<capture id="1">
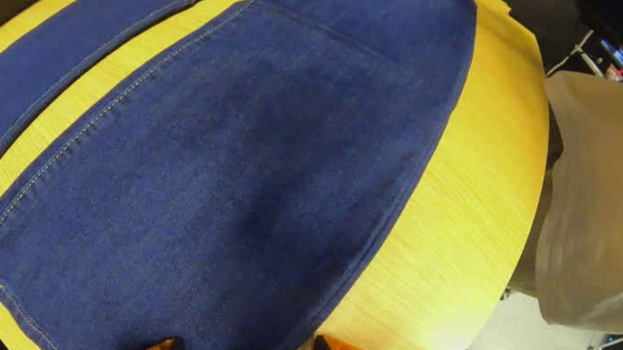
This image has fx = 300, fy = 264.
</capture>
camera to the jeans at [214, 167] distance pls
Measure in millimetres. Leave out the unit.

138

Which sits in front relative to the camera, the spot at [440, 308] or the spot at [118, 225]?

spot at [118, 225]

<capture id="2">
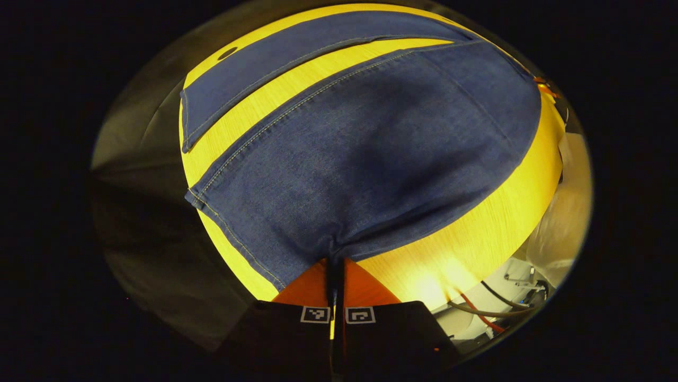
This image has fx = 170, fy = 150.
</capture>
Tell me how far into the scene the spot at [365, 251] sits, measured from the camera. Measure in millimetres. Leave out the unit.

128

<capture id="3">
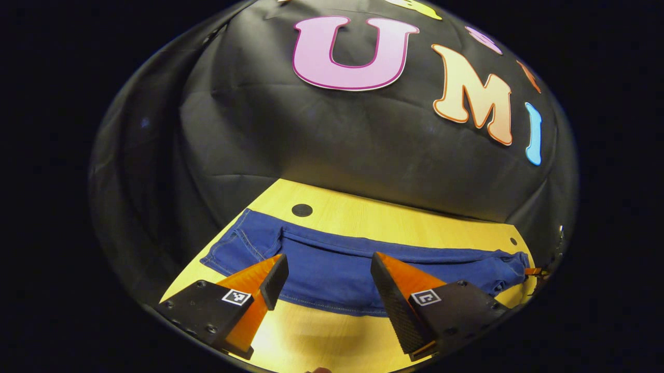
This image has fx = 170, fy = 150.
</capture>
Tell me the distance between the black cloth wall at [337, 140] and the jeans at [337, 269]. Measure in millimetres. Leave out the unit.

338

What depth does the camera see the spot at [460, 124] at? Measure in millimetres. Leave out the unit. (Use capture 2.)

118

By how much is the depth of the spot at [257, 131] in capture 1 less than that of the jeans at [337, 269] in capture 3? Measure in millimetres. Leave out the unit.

121

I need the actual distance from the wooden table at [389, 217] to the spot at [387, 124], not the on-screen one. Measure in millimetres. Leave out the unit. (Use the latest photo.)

277

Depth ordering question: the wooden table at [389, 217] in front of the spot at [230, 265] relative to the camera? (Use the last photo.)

no

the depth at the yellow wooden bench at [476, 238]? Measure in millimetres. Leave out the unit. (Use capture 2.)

118

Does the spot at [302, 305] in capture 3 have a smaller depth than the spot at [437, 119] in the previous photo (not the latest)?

no

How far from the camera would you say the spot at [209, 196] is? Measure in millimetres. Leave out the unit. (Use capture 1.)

132

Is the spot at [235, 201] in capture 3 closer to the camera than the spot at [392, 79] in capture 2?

no

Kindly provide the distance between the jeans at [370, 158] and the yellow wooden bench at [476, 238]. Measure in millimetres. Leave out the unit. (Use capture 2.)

134

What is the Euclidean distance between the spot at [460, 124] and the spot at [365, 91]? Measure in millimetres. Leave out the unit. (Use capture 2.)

97

